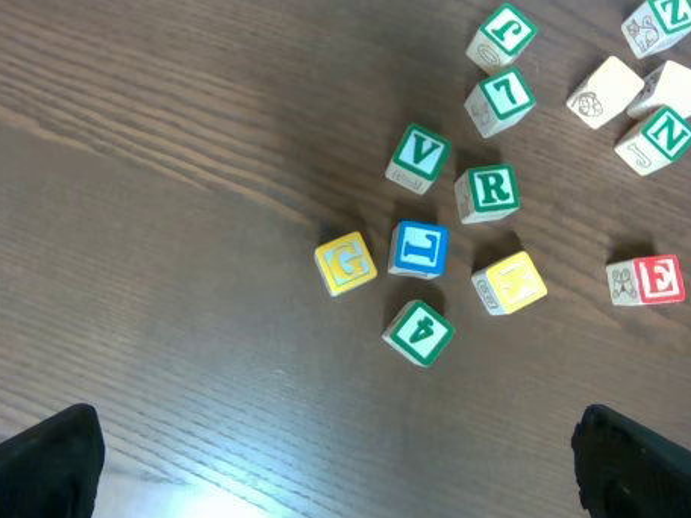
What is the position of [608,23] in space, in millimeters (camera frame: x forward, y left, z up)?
(373, -198, 178)

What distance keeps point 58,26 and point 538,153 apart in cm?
35.5

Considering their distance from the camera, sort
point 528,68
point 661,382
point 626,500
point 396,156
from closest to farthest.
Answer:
point 626,500
point 396,156
point 661,382
point 528,68

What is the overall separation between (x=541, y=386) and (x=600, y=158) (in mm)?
169

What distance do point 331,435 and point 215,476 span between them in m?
0.077

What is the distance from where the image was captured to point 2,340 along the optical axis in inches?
12.22

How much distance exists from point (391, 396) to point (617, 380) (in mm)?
154

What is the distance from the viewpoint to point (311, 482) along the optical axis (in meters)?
0.311

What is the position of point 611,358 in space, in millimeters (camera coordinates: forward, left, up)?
(337, -181, -68)

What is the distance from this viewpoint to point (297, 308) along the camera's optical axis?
0.327m

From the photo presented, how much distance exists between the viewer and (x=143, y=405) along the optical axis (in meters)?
0.311

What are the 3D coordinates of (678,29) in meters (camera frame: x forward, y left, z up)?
(0.341, -0.228, 0.158)

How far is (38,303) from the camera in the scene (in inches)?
12.41

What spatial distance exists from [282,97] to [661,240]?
287mm

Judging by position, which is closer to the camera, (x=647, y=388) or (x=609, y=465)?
(x=609, y=465)

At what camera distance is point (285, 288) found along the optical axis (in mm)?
328

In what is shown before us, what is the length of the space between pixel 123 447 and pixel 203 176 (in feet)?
0.603

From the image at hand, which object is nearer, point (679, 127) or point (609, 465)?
point (609, 465)

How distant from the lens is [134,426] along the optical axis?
308 millimetres

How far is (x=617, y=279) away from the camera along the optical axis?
334mm

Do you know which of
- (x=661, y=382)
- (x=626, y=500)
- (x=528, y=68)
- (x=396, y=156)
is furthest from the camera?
(x=528, y=68)

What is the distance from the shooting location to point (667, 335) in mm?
342

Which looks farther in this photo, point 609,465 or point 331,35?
point 331,35
